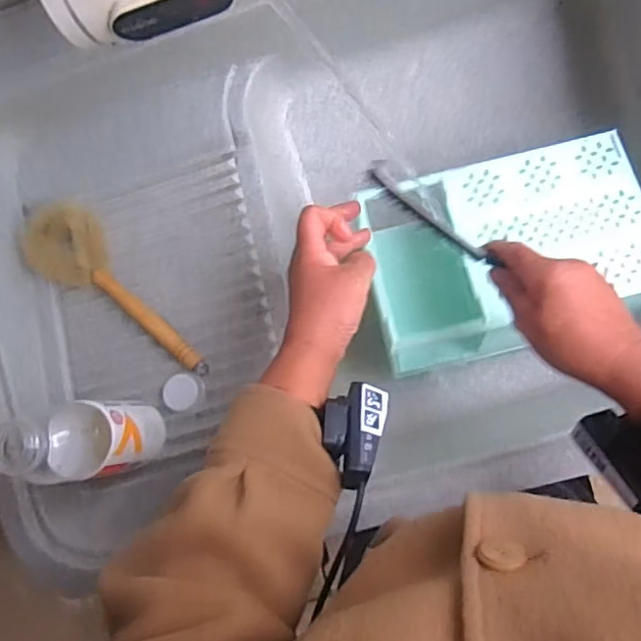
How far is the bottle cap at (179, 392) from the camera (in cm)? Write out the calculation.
Opposite edges: (161, 392), (203, 392)
Actual size ≈ 4.2 cm
Size in pixels = 203 - 161 = 42 px
Focal length ≈ 600 px
Distance from the camera = focal length · actual size / size in pixels = 600 · 4.2 / 42 = 60.0 cm
